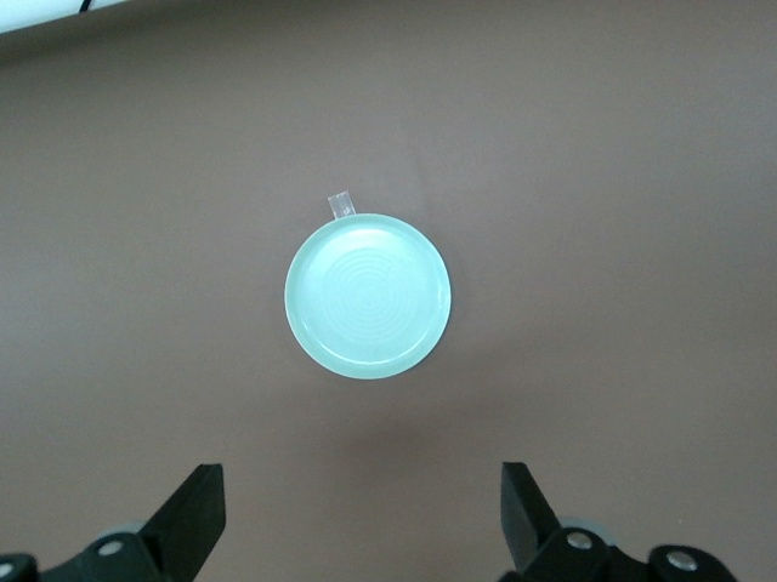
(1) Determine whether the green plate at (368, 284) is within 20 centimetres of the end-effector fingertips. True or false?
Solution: False
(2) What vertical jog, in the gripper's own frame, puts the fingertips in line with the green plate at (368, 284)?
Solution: Up: 4.4 centimetres
